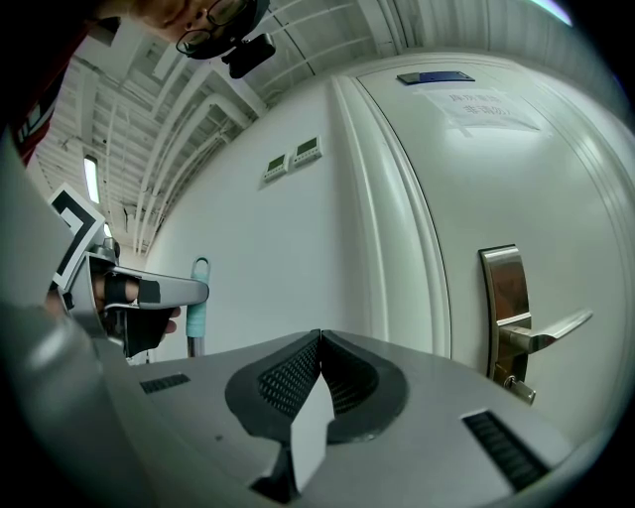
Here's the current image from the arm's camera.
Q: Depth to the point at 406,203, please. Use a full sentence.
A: The image puts the point at 406,203 at a depth of 22.2cm.
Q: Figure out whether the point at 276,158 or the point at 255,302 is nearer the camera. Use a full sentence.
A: Weighing the point at 255,302 against the point at 276,158 for camera distance, the nearer is the point at 255,302.
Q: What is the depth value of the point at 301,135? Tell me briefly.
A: The camera is separated from the point at 301,135 by 44.1cm.
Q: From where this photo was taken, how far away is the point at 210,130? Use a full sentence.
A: The range from the camera to the point at 210,130 is 95.0cm.
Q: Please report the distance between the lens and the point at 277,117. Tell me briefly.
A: The scene depth at the point at 277,117 is 63.0cm.
